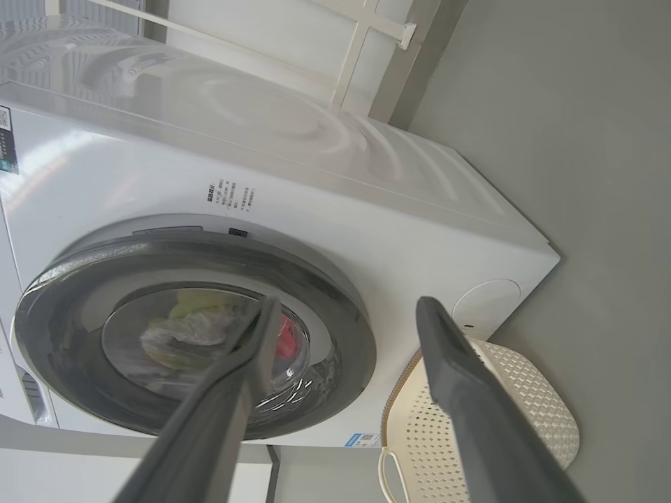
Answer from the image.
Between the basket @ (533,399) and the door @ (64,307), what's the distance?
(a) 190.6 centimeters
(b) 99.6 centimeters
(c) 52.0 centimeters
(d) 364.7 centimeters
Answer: c
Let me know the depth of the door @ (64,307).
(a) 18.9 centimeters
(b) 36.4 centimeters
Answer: b
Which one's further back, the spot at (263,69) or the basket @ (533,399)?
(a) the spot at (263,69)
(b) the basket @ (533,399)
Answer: a
